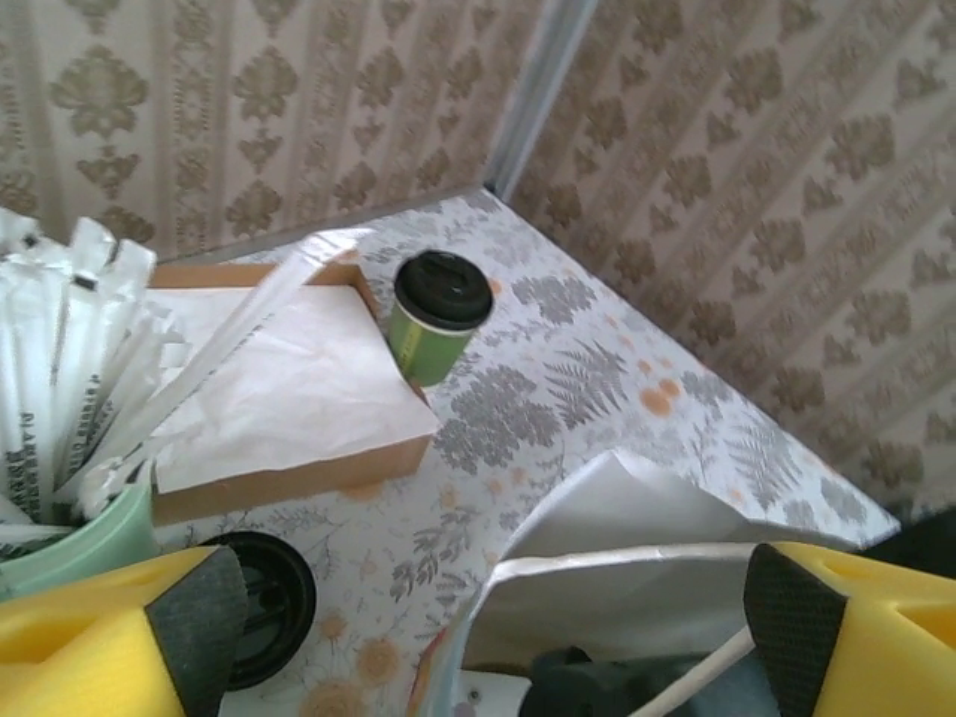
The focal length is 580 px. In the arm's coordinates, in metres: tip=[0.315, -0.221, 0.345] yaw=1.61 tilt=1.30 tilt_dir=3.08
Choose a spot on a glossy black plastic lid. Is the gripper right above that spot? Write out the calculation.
Glossy black plastic lid: at (444, 287)
Where the gripper would land: below the image
Error right in the image ~ 0.033 m
Error up in the image ~ 0.352 m
Image right, in the arm's axes = (cos(yaw), sin(yaw)) = (cos(1.61), sin(1.61)) = (-0.039, 0.999)
Image up, in the arm's axes = (-sin(yaw), cos(yaw)) = (-0.999, -0.039)
Move = error right * image right + error up * image up = 0.033 * (-0.039, 0.999) + 0.352 * (-0.999, -0.039) = (-0.353, 0.019) m
Target = tip + move = (0.315, -0.221) + (-0.353, 0.019) = (-0.038, -0.202) m
Distance to move = sqrt((-0.353)**2 + 0.019**2) = 0.354 m
Lined up (within 0.02 m)? 0.354 >= 0.02, so no
